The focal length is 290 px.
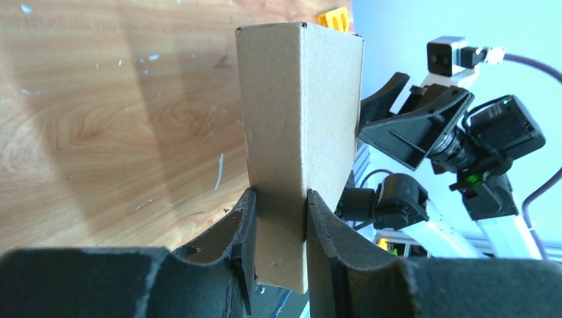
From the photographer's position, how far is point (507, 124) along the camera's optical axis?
0.335 metres

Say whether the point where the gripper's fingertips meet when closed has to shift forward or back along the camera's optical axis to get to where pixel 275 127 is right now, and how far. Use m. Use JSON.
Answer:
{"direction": "back", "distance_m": 0.034}

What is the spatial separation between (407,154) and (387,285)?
30.0 cm

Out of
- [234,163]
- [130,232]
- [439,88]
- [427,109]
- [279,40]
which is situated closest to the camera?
[279,40]

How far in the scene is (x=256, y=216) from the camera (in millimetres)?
126

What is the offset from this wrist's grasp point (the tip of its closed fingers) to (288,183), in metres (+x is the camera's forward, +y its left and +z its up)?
(-0.026, -0.002, 0.008)

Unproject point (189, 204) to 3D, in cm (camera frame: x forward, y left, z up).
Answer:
(22.8, 7.7, -3.4)

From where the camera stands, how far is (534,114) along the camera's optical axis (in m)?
0.617

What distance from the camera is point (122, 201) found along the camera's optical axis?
0.179 m

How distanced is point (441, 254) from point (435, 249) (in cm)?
1.6

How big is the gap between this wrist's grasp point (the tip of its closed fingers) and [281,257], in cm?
3.1

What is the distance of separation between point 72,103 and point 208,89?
10.9 cm

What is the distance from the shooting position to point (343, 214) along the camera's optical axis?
1.692 ft

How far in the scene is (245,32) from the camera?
105mm

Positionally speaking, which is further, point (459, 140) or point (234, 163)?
point (459, 140)

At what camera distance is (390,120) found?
0.964ft

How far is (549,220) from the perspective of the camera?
2.235ft

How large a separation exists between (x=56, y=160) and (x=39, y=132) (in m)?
0.016

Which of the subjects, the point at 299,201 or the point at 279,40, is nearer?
the point at 279,40

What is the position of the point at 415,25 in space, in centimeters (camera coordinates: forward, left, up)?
(65.3, -29.7, 31.3)

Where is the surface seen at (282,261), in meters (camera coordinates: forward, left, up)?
(0.139, 0.002, -0.048)

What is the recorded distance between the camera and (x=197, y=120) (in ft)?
0.770

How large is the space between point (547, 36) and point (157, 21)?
72.8 cm

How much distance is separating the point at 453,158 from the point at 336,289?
1.214 feet

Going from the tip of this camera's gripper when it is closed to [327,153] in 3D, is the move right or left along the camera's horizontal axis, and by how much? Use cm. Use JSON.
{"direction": "right", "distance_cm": 2.5}

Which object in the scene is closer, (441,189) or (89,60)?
(89,60)

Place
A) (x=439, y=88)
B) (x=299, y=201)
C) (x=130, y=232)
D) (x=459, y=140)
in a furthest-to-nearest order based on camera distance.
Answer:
1. (x=459, y=140)
2. (x=439, y=88)
3. (x=130, y=232)
4. (x=299, y=201)
